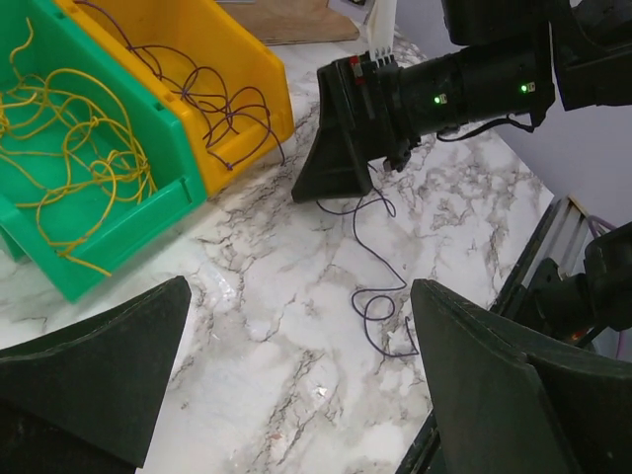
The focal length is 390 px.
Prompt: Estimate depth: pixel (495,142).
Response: Estimated at 66.7 cm.

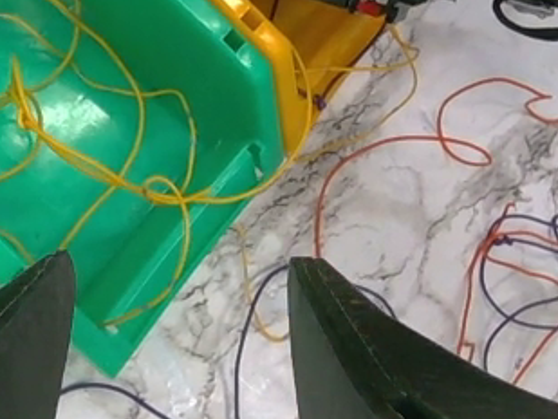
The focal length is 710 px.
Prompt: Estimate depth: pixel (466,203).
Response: Estimated at 40.5 cm.

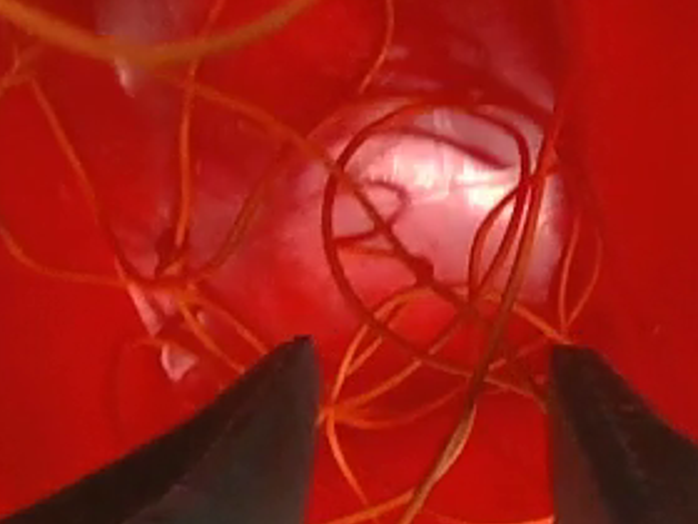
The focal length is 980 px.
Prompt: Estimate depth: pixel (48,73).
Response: Estimated at 18.0 cm.

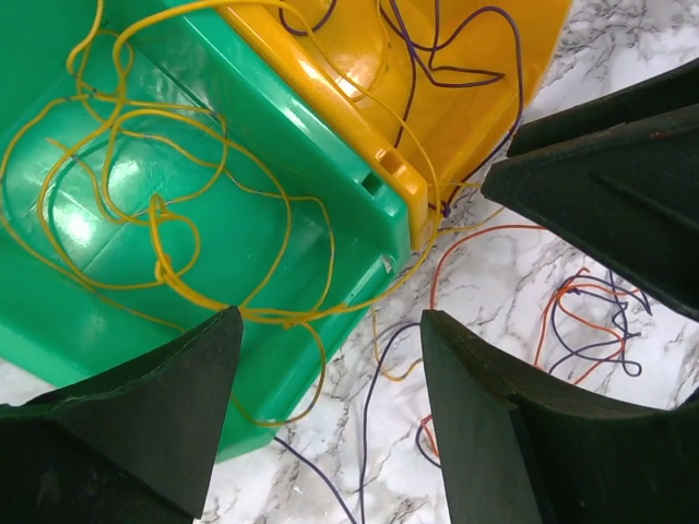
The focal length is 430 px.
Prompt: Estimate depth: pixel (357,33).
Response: Estimated at 22.2 cm.

